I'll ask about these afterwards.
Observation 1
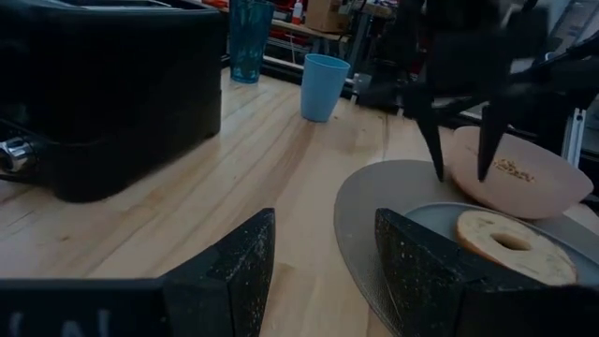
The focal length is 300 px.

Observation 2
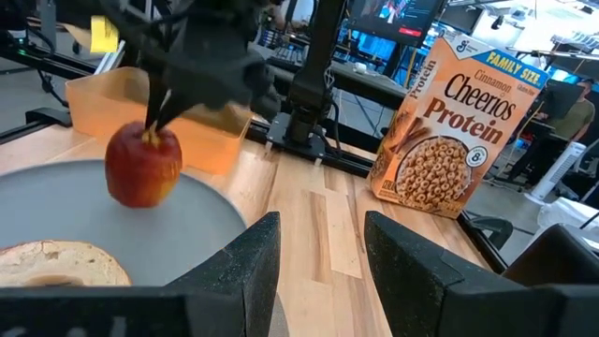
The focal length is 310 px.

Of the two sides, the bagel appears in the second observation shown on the left.
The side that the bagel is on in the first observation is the right.
